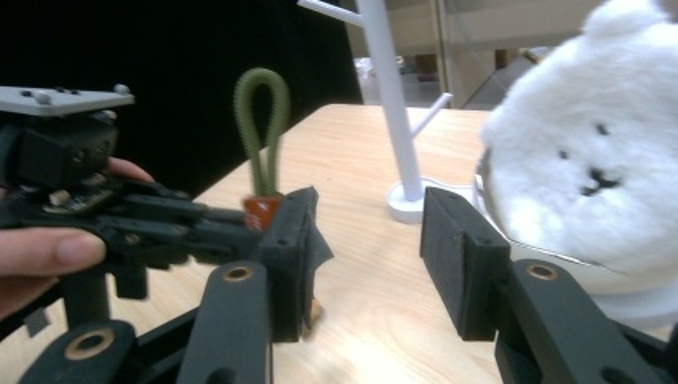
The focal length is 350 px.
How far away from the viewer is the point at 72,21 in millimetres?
736

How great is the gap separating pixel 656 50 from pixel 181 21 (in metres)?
1.01

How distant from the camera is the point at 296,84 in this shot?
1.24 meters

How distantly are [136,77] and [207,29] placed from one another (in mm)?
250

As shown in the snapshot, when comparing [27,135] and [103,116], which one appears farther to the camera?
[103,116]

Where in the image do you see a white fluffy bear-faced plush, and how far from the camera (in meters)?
(590,160), 0.191 meters

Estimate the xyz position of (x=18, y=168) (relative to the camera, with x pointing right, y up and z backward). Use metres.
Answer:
(-0.152, 0.011, -0.164)

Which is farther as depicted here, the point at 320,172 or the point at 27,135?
the point at 320,172

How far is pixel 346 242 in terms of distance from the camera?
1.175 feet

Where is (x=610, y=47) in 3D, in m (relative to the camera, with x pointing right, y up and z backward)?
(0.134, 0.072, -0.171)

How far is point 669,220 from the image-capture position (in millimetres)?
151

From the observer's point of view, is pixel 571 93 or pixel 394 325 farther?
pixel 394 325

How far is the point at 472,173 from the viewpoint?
0.39m

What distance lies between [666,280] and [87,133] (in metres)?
0.33

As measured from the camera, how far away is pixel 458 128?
47.2 centimetres

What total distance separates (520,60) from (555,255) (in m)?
2.37

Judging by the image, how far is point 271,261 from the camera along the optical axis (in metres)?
0.07

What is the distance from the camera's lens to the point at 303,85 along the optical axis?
1.26m
